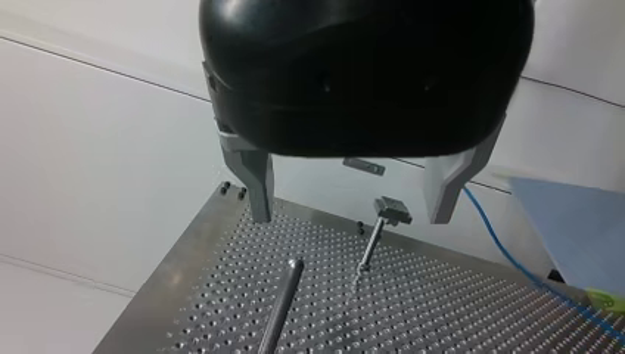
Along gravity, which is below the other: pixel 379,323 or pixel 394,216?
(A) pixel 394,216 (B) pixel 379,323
B
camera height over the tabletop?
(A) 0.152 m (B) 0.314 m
B
